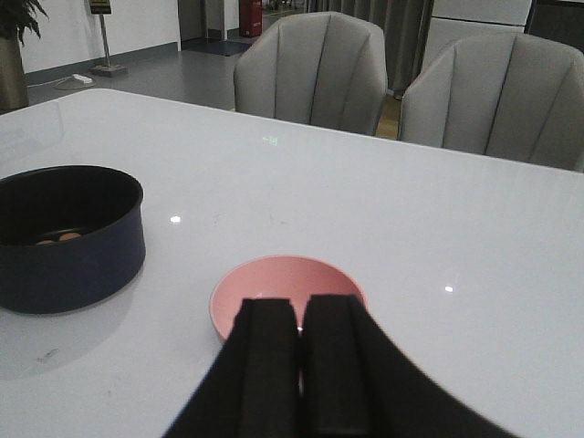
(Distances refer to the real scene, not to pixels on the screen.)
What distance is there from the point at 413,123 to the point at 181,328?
0.930 m

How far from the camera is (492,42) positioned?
1.171 meters

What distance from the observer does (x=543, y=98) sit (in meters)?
1.120

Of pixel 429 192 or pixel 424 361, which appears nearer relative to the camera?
pixel 424 361

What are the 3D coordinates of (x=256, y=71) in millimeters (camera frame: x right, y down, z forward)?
(-98, -409, 1346)

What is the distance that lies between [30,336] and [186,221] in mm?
231

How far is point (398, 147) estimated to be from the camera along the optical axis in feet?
2.821

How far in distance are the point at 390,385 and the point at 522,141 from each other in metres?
1.244

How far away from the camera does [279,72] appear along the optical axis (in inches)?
53.98

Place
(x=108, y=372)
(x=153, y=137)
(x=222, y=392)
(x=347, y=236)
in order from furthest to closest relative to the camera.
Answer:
(x=153, y=137) > (x=347, y=236) > (x=108, y=372) > (x=222, y=392)

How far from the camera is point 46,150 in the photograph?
2.587 feet

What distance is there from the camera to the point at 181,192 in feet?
2.202

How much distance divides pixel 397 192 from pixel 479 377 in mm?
348

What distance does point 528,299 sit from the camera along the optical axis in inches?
19.30

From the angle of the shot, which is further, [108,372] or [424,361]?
[424,361]

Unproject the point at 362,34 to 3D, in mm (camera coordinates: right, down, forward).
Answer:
(208, -497, 1290)

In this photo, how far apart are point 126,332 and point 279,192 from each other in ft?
1.068

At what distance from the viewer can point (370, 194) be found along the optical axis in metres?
0.688

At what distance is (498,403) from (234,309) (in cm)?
23.5

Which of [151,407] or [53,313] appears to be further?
[53,313]

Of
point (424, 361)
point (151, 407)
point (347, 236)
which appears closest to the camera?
point (151, 407)

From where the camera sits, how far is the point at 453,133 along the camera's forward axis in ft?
4.005

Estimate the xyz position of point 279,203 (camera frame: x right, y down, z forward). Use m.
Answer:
(-0.015, -0.008, 0.655)
